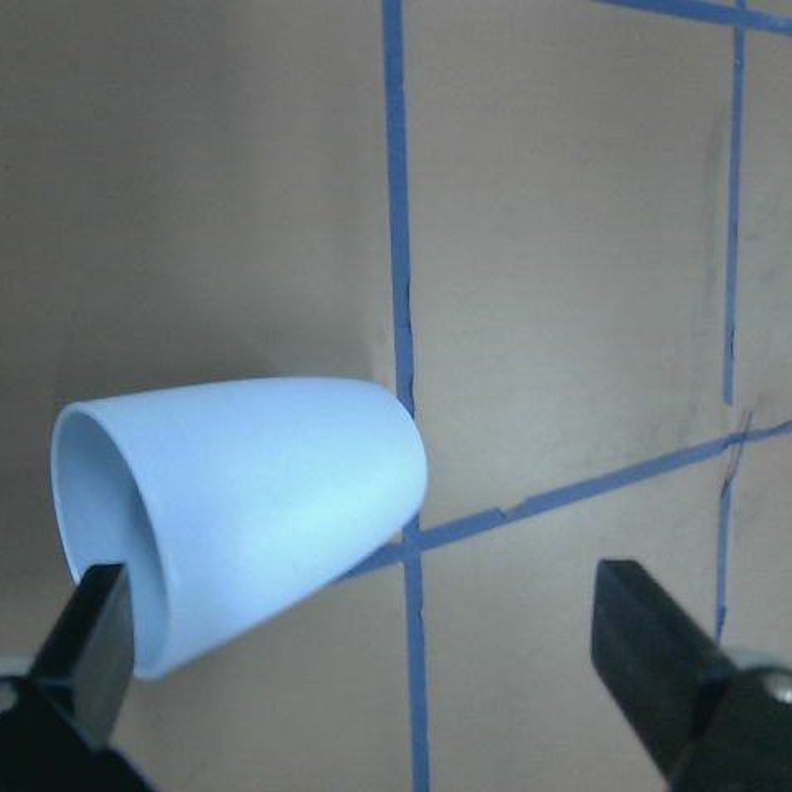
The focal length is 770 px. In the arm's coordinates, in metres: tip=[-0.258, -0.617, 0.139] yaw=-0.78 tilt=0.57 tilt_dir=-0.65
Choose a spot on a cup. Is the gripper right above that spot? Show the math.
Cup: pixel (243, 494)
Going straight down, the gripper lands at: (235, 512)
Gap right in the picture: about 0.004 m
Gap up in the picture: about 0.004 m
Picture right, in the arm's axes = (cos(yaw), sin(yaw)) = (cos(-0.78), sin(-0.78)) = (0.711, -0.703)
Picture up, in the arm's axes = (-sin(yaw), cos(yaw)) = (0.703, 0.711)
Move = gap right * picture right + gap up * picture up = 0.004 * (0.711, -0.703) + 0.004 * (0.703, 0.711) = (0.006, 0.000) m
New position = tip + move = (-0.258, -0.617) + (0.006, 0.000) = (-0.252, -0.617) m
Length of the move = sqrt(0.006^2 + 0.000^2) = 0.006 m
Lined up (within 0.02 m)? 0.006 < 0.02, so yes
